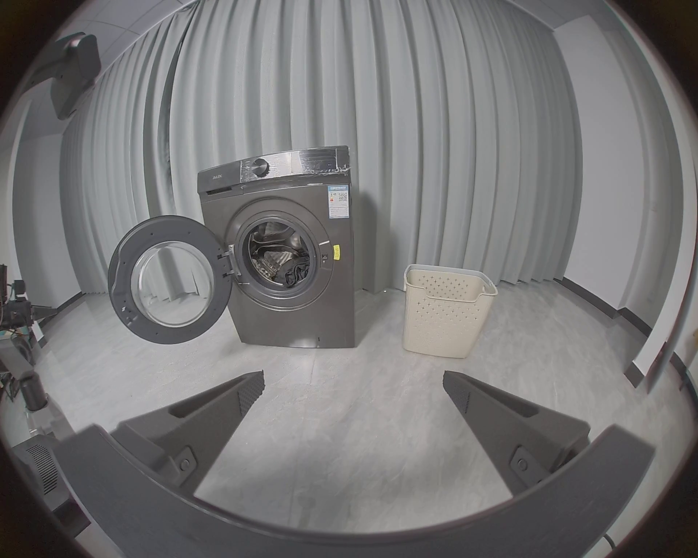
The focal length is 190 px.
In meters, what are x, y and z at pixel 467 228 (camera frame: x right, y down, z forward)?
(0.839, -0.357, 1.192)

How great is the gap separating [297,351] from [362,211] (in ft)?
2.96

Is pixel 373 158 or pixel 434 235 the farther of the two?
pixel 434 235

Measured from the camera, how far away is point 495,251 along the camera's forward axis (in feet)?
4.09

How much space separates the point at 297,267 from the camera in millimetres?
821

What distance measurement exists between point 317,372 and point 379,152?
47.46 inches

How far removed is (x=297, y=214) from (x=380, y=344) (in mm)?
704

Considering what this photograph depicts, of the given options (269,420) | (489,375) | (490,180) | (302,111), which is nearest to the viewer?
(269,420)

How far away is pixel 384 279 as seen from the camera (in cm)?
136.7

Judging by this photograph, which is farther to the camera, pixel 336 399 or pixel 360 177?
pixel 360 177

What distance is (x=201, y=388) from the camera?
61.8 centimetres

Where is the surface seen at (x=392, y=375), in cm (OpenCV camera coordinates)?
(17.8, 40.4, 72.3)

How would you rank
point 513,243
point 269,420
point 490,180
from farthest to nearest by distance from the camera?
point 513,243 → point 490,180 → point 269,420

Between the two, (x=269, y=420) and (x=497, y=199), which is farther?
(x=497, y=199)

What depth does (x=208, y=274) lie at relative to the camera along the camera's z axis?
1.980 ft

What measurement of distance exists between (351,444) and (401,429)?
0.17m

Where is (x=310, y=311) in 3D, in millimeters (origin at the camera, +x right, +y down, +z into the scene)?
(-165, 138, 780)

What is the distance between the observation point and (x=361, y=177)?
108.7cm

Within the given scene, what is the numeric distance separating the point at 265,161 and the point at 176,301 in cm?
160.0

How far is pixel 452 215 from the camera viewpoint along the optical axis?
1.16 m

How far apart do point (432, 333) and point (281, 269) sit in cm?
73.9

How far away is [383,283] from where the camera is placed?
1372mm

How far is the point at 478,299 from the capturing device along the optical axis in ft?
2.07
